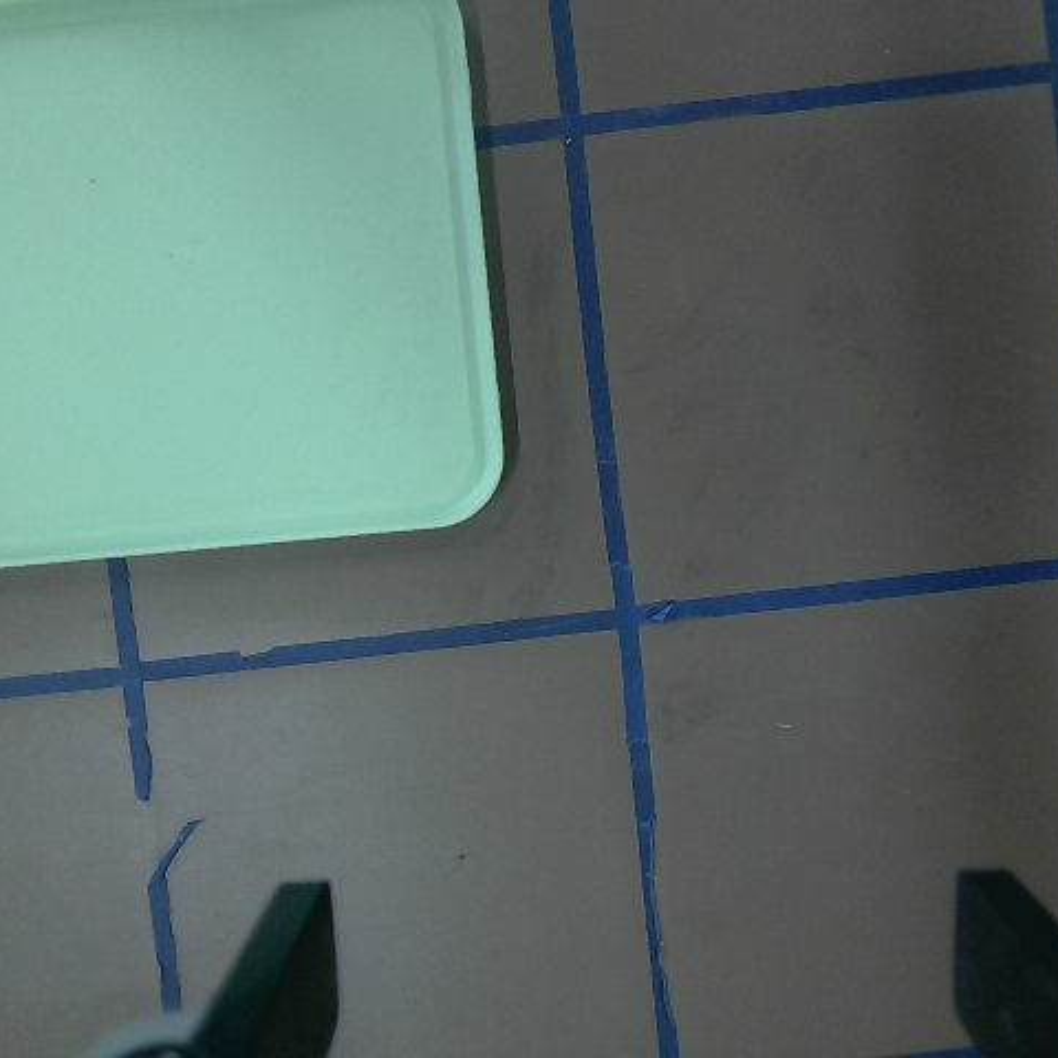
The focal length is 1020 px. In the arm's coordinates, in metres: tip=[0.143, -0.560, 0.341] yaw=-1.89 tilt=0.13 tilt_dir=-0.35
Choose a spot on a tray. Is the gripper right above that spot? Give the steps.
Tray: pixel (173, 292)
Where the gripper would land: (591, 667)
Error right in the picture ≈ -0.198 m
Error up in the picture ≈ 0.185 m
Picture right, in the arm's axes = (cos(yaw), sin(yaw)) = (cos(-1.89), sin(-1.89)) = (-0.314, -0.949)
Picture up, in the arm's axes = (-sin(yaw), cos(yaw)) = (0.949, -0.314)
Move = error right × picture right + error up × picture up = -0.198 × (-0.314, -0.949) + 0.185 × (0.949, -0.314) = (0.238, 0.130) m
Target = tip + move = (0.143, -0.560) + (0.238, 0.130) = (0.381, -0.430) m
Length of the move = √(0.238² + 0.130²) = 0.271 m
Lined up (within 0.02 m)? 0.271 ≥ 0.02, so no
